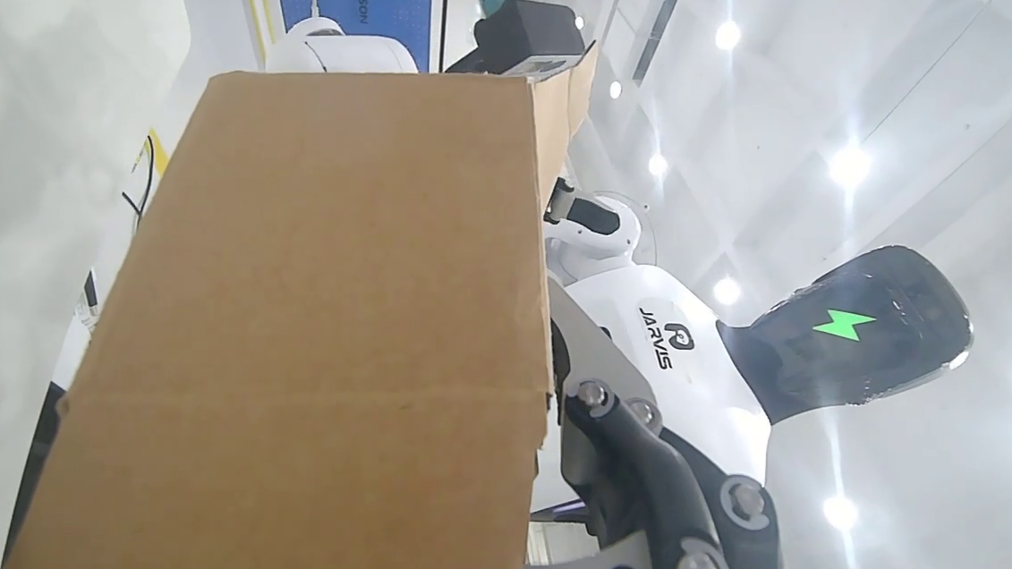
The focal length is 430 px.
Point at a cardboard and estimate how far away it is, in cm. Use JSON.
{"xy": [284, 488], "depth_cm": 5.2}
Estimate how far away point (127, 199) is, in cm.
128.2
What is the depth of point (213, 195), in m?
0.076
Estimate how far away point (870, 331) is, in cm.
46.4
